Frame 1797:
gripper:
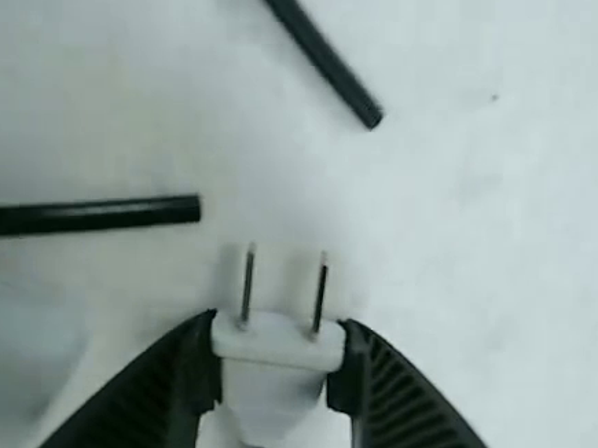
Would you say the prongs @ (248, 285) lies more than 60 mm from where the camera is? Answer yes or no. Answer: Yes.
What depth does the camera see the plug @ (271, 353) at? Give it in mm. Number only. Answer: 119
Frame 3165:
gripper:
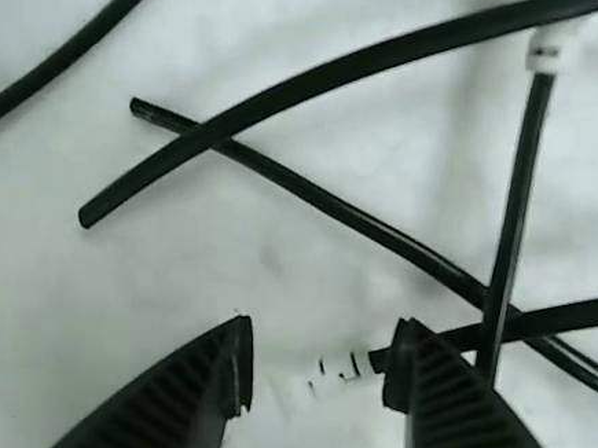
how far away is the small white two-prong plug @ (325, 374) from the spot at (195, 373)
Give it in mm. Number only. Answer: 49
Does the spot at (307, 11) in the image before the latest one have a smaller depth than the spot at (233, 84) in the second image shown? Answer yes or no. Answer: Yes.
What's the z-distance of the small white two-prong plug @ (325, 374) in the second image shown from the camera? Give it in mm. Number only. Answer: 153
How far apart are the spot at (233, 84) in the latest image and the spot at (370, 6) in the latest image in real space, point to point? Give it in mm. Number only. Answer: 34
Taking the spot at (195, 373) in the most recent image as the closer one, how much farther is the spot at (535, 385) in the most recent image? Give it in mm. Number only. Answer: 32
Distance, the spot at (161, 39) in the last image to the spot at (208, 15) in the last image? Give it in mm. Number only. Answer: 12
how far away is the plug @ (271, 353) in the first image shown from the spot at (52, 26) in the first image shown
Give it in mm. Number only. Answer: 72
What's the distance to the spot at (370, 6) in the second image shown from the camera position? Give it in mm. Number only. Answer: 132
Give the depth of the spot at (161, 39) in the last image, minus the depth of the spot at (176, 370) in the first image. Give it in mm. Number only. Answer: 31
